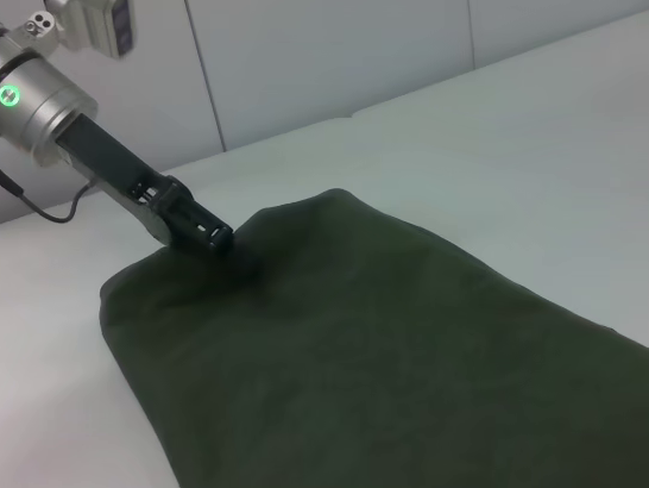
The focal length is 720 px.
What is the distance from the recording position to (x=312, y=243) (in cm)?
55.5

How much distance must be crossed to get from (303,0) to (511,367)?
0.616 m

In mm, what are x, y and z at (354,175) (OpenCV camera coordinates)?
(30, -68, 708)

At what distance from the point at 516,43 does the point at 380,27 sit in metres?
0.229

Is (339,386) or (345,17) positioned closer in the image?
(339,386)

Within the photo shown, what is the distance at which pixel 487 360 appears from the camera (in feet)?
1.271

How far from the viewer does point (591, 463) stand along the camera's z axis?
30.8 centimetres

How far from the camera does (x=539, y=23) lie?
1.035m

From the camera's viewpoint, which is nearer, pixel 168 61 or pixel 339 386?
pixel 339 386

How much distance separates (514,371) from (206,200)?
42.2cm

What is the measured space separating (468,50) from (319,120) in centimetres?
24.8

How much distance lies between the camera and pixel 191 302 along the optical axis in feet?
1.697

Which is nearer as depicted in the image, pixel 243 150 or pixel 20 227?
pixel 20 227

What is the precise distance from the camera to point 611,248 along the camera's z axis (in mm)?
477

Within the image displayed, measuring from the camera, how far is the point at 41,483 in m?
0.377

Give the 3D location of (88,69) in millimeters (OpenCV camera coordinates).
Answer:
(-252, -187, 786)

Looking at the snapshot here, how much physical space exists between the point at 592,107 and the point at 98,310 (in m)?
0.531

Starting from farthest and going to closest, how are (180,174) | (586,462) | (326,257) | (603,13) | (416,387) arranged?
(603,13)
(180,174)
(326,257)
(416,387)
(586,462)

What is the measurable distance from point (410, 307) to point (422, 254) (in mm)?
65

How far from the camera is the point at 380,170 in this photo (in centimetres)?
70.4

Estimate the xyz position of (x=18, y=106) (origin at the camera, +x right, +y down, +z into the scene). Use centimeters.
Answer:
(-18.7, -8.4, 45.2)

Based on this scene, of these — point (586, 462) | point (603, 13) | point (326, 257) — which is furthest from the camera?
point (603, 13)

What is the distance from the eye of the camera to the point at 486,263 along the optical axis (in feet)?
1.605
